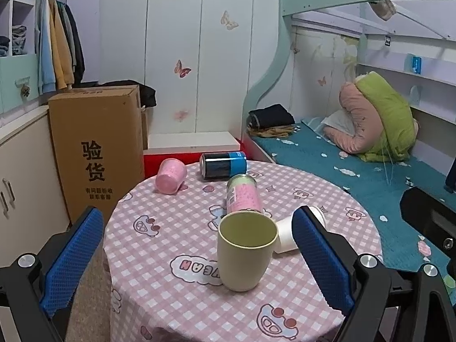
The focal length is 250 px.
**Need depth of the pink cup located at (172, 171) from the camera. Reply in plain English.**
The pink cup located at (172, 171) sits 57.3 cm from the camera.

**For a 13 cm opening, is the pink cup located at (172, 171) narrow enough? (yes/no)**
yes

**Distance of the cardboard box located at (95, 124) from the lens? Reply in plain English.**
Measured from the camera, the cardboard box located at (95, 124) is 113.4 cm away.

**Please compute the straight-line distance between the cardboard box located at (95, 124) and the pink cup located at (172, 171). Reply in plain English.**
The direct distance between the cardboard box located at (95, 124) and the pink cup located at (172, 171) works out to 72.1 cm.

